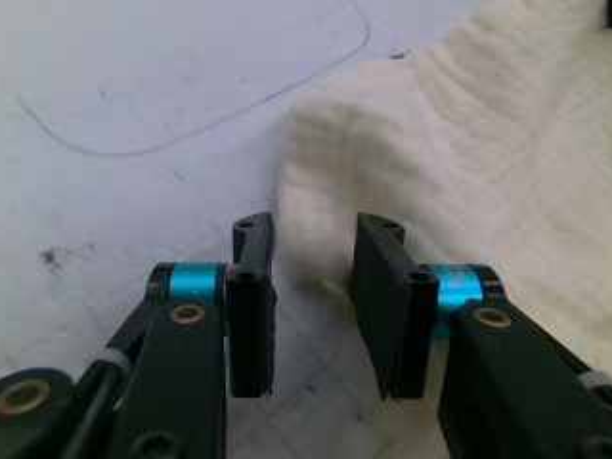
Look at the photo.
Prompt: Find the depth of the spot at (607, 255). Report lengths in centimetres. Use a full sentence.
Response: The distance from the camera to the spot at (607, 255) is 15.8 cm.

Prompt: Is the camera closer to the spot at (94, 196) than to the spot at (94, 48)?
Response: yes

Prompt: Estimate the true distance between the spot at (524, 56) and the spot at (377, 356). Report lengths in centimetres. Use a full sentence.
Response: From the spot at (524, 56) to the spot at (377, 356) it is 16.4 cm.

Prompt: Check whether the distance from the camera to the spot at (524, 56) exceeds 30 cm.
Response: no

